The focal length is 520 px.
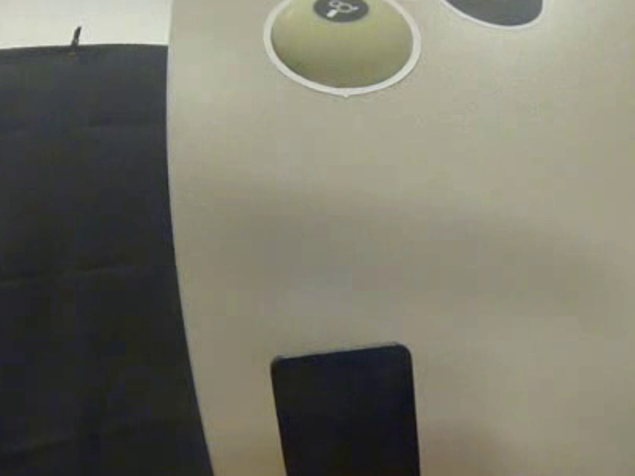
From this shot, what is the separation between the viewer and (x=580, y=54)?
0.481 ft

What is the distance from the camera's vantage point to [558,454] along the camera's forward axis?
4.75 inches

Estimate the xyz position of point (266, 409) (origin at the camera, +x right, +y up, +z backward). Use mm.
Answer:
(-13, -46, -115)

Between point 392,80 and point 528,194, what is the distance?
0.174 ft

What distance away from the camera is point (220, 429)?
116 mm

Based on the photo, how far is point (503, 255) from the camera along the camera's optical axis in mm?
131

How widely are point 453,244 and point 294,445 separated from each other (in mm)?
71

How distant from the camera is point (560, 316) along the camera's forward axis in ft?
0.422

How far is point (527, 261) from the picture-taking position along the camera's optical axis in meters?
0.131

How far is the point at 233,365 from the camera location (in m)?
0.119

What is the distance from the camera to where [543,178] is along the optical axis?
13.7 centimetres

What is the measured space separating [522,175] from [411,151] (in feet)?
0.111

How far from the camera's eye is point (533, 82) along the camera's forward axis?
14.4cm

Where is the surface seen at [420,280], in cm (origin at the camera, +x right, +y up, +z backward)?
(2.6, -1.2, -12.6)

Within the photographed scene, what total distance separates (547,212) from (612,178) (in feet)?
0.095

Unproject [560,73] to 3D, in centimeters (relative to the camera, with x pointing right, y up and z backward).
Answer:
(7.5, 6.7, -14.5)

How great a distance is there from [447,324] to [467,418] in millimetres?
29

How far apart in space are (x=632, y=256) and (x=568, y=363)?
0.045 metres
